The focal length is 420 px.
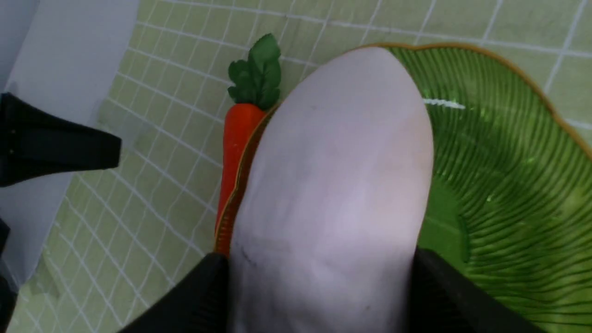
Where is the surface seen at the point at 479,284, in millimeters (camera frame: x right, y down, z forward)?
(94, 59, 228)

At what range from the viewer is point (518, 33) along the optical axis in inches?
10.36

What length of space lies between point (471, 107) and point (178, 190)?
32.2cm

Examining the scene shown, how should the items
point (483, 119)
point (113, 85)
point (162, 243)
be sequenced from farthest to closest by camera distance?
1. point (113, 85)
2. point (162, 243)
3. point (483, 119)

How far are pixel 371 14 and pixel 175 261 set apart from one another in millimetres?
296

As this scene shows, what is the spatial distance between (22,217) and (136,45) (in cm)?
33.7

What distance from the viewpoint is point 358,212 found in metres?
0.094

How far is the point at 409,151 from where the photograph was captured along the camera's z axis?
0.104 meters

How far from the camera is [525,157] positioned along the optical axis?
0.217 m

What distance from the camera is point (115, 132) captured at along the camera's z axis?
59.9cm

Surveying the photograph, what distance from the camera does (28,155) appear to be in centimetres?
26.7

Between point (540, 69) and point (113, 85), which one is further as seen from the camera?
point (113, 85)

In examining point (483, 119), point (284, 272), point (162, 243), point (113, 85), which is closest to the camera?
point (284, 272)

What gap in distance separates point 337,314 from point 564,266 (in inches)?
6.17

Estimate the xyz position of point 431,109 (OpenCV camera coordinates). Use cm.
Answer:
(7.7, -3.9, 25.5)

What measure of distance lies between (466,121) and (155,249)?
1.138 feet

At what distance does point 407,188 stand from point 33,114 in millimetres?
259

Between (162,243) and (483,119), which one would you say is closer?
(483,119)

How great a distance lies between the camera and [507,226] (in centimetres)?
22.3

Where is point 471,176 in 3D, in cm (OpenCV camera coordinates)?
(9.6, 0.2, 24.2)

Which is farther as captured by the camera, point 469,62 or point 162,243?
point 162,243

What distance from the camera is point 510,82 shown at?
0.219m

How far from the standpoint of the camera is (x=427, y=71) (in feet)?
0.833
